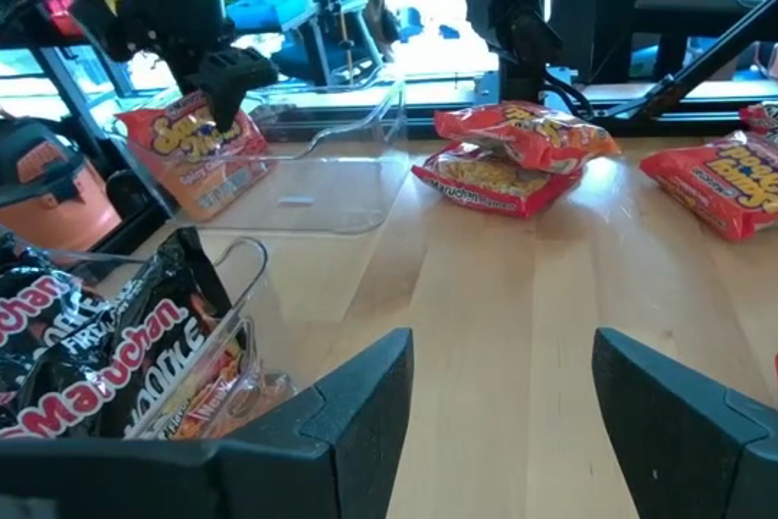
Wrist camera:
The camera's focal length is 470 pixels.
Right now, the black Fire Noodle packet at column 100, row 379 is 185 millimeters from the gripper tips.
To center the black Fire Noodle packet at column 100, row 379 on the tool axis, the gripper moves 162 millimeters left and 57 millimeters down.
